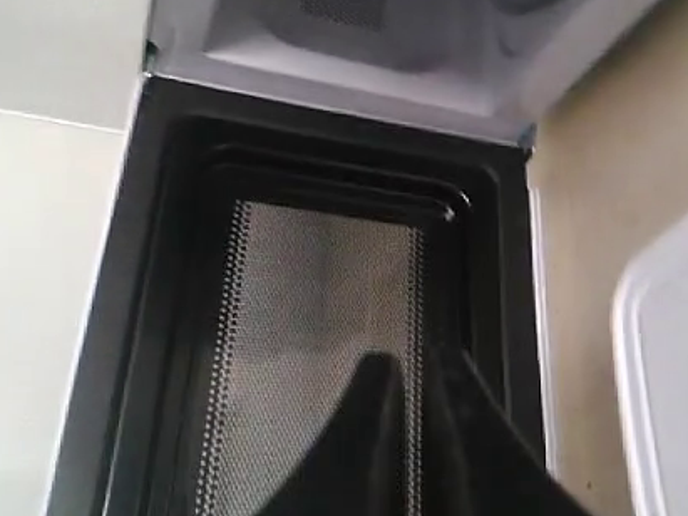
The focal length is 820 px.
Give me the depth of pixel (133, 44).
17.4 in
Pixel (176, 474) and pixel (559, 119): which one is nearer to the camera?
Pixel (176, 474)
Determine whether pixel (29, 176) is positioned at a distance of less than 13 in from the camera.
No
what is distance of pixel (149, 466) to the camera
15.6 in
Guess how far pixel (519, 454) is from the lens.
3.5 in
